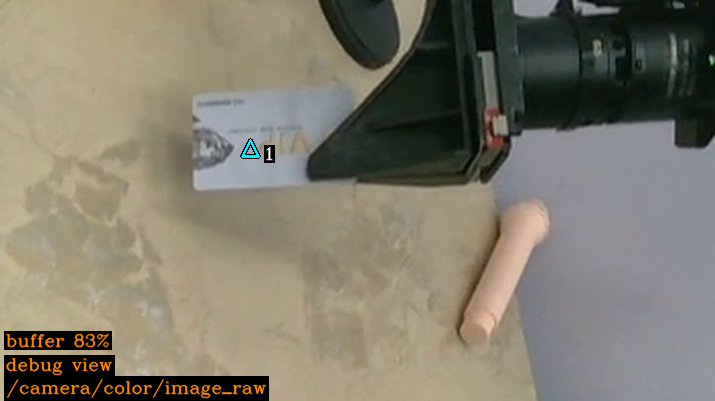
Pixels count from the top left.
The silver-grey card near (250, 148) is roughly 7.0 cm across.
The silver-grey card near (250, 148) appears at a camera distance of 41.3 cm.
